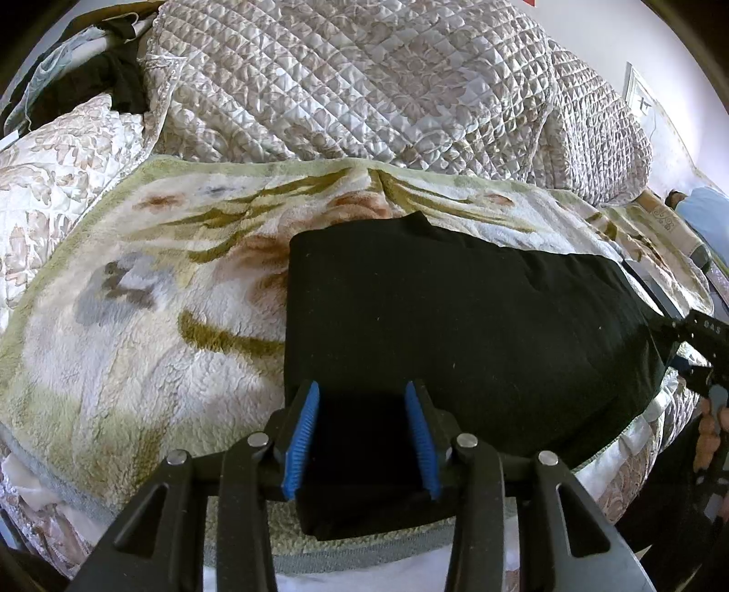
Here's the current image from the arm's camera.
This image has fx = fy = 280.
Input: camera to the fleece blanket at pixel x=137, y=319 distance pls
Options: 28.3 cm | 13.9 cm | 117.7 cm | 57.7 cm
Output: 13.9 cm
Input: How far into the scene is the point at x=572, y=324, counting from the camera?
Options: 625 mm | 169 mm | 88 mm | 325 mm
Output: 169 mm
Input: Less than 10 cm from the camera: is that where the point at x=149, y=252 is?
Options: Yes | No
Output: No
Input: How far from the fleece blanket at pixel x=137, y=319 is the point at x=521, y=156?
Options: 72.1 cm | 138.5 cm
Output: 72.1 cm
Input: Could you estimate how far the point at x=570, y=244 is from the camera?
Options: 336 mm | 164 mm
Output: 336 mm
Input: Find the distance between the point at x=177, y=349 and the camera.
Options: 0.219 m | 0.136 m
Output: 0.136 m
